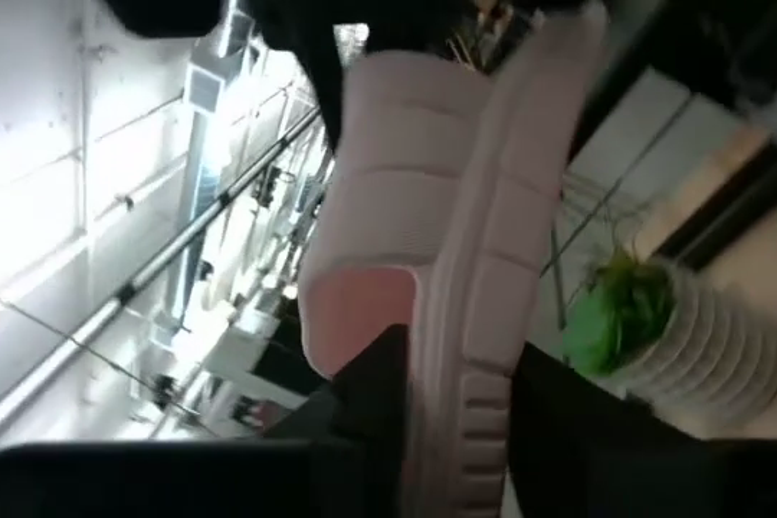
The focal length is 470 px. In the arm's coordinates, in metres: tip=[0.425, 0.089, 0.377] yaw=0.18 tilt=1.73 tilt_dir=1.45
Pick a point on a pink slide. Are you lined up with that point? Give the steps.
Pink slide: at (428, 246)
Spot straight below the gripper: (448, 344)
Error right in the image ~ 0.018 m (measured in the arm's xy plane; from this camera angle, the point appears left of the landing spot)
Error up in the image ~ -0.009 m (measured in the arm's xy plane; from this camera angle, the point appears above the landing spot)
Image right, in the arm's axes = (cos(yaw), sin(yaw)) = (cos(0.18), sin(0.18)) = (0.984, 0.179)
Image up, in the arm's axes = (-sin(yaw), cos(yaw)) = (-0.179, 0.984)
Move = error right * image right + error up * image up = 0.018 * (0.984, 0.179) + (-0.009) * (-0.179, 0.984) = (0.019, -0.006) m
Target = tip + move = (0.425, 0.089) + (0.019, -0.006) = (0.444, 0.083) m
Length of the move = sqrt(0.019**2 + (-0.006)**2) = 0.01992 m
Lined up (within 0.02 m)? 0.01992 < 0.02, so yes
